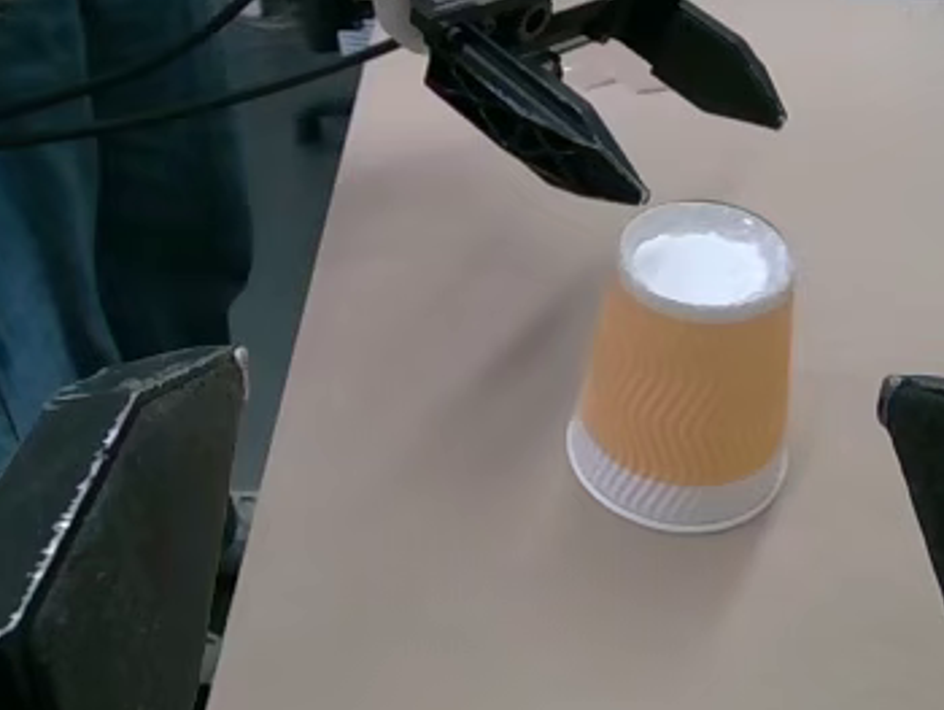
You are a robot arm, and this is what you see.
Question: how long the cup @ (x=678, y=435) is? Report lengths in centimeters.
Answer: 10.1 centimeters or so.

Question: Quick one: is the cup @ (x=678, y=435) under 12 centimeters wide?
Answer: Yes

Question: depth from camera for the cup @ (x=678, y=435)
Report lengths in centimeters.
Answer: Depth: 31.6 centimeters.

